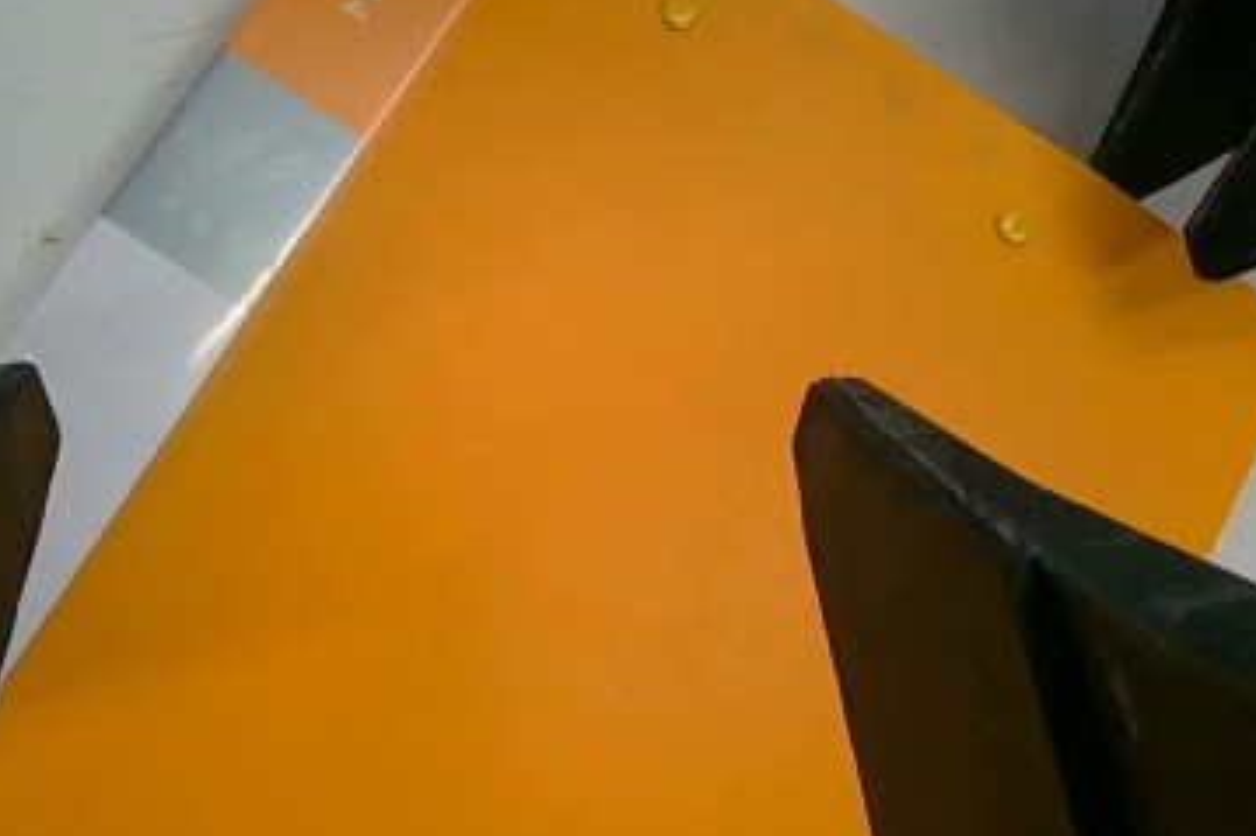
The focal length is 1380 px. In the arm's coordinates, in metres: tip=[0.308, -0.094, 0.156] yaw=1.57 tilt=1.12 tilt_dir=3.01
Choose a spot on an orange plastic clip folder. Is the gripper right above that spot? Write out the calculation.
Orange plastic clip folder: pixel (418, 753)
Spot straight below the gripper: (276, 471)
Error right in the picture ≈ 0.030 m
Error up in the picture ≈ -0.054 m
Picture right, in the arm's axes = (cos(yaw), sin(yaw)) = (cos(1.57), sin(1.57)) = (0.001, 1.000)
Picture up, in the arm's axes = (-sin(yaw), cos(yaw)) = (-1.000, 0.001)
Move = error right × picture right + error up × picture up = 0.030 × (0.001, 1.000) + (-0.054) × (-1.000, 0.001) = (0.054, 0.030) m
Goal = tip + move = (0.308, -0.094) + (0.054, 0.030) = (0.362, -0.064) m
Distance to move = √(0.054² + 0.030²) = 0.062 m
Lined up (within 0.02 m)? 0.062 ≥ 0.02, so no
